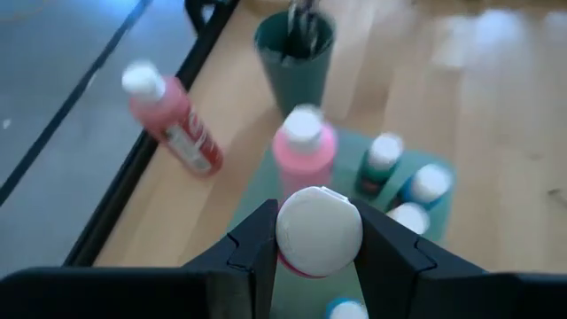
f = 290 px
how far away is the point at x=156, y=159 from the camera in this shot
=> The photo places the point at x=156, y=159 at a depth of 38.8cm.
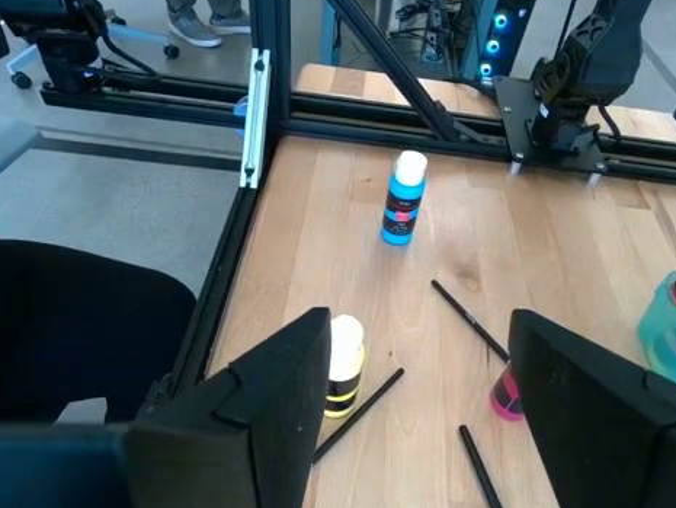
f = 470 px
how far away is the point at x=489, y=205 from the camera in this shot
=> The photo places the point at x=489, y=205 at a depth of 54.2cm.
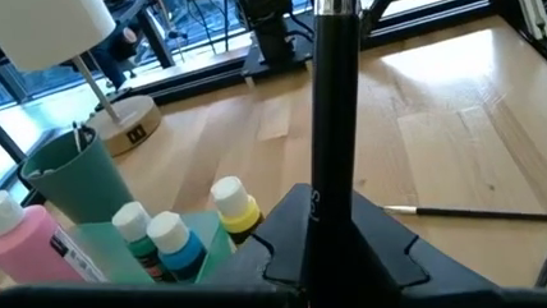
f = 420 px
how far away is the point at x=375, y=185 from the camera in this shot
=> The photo places the point at x=375, y=185 at a depth of 42.2cm.
